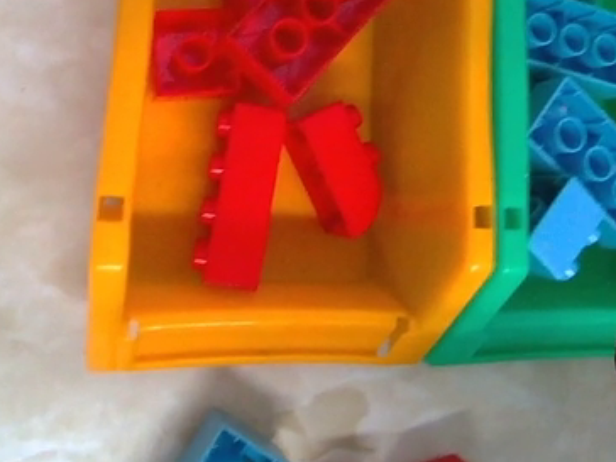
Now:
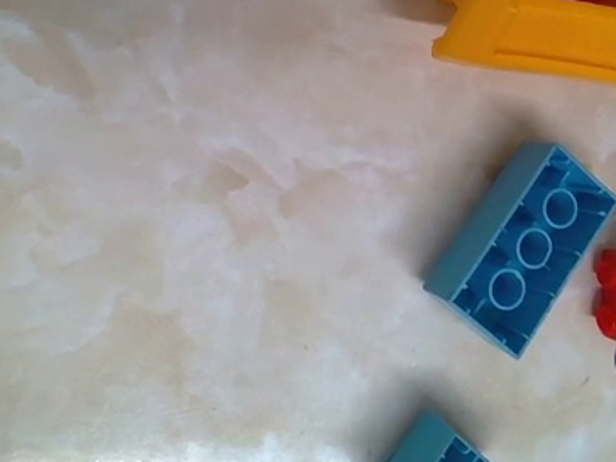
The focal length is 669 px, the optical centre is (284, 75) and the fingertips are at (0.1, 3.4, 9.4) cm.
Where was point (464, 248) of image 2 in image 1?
out of view
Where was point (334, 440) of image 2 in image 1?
out of view
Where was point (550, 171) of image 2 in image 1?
[221, 449]
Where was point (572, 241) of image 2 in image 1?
out of view
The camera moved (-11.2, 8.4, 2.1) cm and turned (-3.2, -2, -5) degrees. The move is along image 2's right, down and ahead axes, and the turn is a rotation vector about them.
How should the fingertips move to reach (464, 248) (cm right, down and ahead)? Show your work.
Same point in image 1: out of view, so can't triangulate
Depth by eye ≈ 21.8 cm
Right of the camera = (x − centre x) × depth ÷ focal length = (464 − 284) × 21.8 ÷ 669 = 5.9 cm
Down from the camera = (y − centre y) × depth ÷ focal length = (248 − 75) × 21.8 ÷ 669 = 5.6 cm
From the fingertips = (right, down, depth) − fingertips = (5.9, 5.6, 21.8) − (0.1, 3.4, 9.4) = (5.8, 2.2, 12.4) cm
Is that point where the fingertips would close? no
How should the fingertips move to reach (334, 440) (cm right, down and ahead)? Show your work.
Same point in image 1: out of view, so can't triangulate
Depth by eye ≈ 21.6 cm
Right of the camera = (x − centre x) × depth ÷ focal length = (334 − 284) × 21.6 ÷ 669 = 1.6 cm
Down from the camera = (y − centre y) × depth ÷ focal length = (440 − 75) × 21.6 ÷ 669 = 11.8 cm
From the fingertips = (right, down, depth) − fingertips = (1.6, 11.8, 21.6) − (0.1, 3.4, 9.4) = (1.5, 8.4, 12.2) cm
Is that point where the fingertips would close? no
